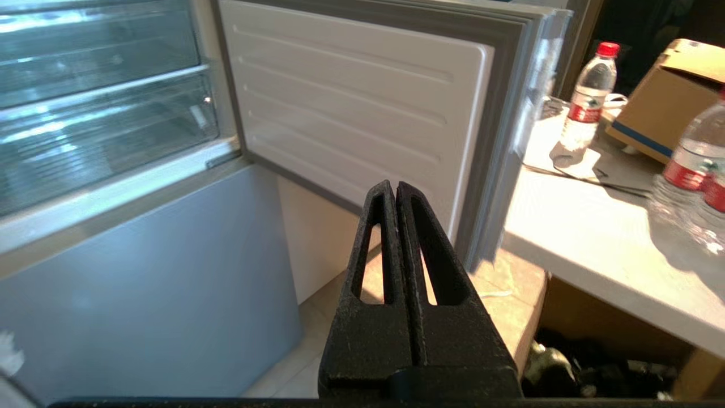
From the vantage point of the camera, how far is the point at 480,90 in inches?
15.32

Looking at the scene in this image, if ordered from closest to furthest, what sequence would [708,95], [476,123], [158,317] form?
[476,123]
[708,95]
[158,317]

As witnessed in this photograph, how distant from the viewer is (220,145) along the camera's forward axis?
816 millimetres

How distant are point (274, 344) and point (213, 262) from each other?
442 mm

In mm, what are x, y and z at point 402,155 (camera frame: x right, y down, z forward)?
(51, -67, 489)

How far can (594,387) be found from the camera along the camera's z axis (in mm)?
1060

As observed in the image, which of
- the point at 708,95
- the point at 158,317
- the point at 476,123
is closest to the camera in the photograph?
the point at 476,123

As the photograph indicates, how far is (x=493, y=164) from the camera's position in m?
0.425

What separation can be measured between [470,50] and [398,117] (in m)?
0.123

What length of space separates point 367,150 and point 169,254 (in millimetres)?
497

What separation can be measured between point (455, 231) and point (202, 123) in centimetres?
59.7

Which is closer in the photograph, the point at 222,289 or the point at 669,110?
the point at 669,110

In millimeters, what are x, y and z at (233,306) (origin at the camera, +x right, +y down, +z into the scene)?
(-341, 260, 945)

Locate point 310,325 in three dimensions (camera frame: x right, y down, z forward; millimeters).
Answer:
(-193, 424, 1297)

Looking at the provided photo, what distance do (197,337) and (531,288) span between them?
3.960ft

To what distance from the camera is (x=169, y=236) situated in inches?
28.89

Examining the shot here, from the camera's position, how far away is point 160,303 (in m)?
0.782

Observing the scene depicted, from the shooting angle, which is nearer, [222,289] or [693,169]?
[693,169]

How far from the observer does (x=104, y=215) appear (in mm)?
677

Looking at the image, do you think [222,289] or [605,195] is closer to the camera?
[605,195]

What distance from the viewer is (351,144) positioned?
539 millimetres

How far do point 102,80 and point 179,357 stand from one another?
0.639 meters

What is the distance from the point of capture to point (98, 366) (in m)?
0.731
